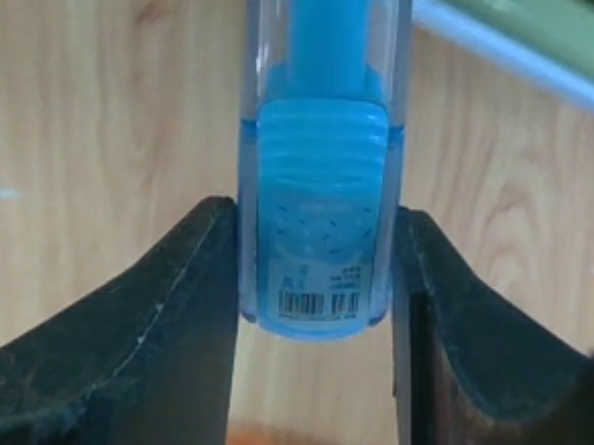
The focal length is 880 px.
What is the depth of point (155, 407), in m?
0.086
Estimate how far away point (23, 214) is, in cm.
23.7
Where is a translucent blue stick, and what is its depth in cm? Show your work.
Pixel: (326, 72)
Opposite edges: (244, 74), (405, 83)
Size in the image = √((405 − 244)² + (83 − 74)²) = 161 px
Physical size ≈ 2.3 cm
Depth = focal length × physical size ÷ size in the image = 880 × 2.3 ÷ 161 = 12.6 cm
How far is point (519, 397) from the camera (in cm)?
7.0
